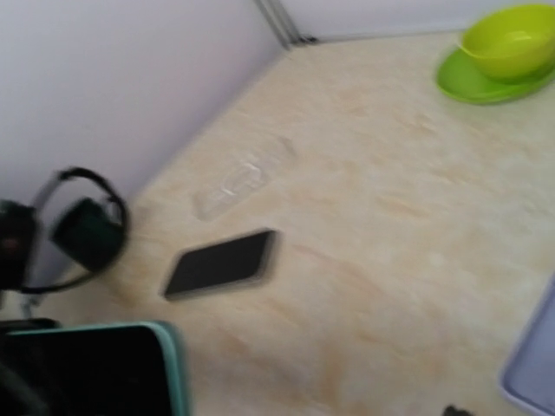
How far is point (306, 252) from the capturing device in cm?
43.6

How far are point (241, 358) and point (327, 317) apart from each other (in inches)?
3.41

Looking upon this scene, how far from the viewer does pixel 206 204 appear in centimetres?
60.6

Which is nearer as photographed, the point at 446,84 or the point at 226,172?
the point at 446,84

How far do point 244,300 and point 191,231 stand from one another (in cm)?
17.7

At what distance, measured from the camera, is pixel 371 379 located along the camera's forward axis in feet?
1.00

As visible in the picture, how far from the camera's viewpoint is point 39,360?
0.677 ft

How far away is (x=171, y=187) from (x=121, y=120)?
17.7 cm

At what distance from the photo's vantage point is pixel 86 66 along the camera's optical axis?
0.71 m

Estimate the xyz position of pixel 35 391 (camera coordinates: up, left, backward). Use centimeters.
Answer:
(-9.1, 11.8, -19.6)

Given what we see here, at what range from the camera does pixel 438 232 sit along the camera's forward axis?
36.4cm

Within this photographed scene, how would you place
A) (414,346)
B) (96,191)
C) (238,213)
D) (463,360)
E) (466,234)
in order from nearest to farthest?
(463,360)
(414,346)
(466,234)
(238,213)
(96,191)

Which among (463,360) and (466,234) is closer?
(463,360)

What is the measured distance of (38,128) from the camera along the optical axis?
686 mm

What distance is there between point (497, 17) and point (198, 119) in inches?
22.76

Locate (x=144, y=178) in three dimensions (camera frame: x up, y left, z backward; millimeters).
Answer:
(56, 245, -823)

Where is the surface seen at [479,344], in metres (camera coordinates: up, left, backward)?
(-0.093, -0.140, -0.277)

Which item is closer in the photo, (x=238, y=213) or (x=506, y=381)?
(x=506, y=381)

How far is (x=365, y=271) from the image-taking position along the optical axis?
0.38 meters

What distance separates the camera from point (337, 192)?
473 millimetres

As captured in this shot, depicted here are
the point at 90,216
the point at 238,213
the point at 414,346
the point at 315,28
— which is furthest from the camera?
the point at 315,28

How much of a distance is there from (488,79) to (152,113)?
0.58 m

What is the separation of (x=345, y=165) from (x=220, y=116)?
1.261ft
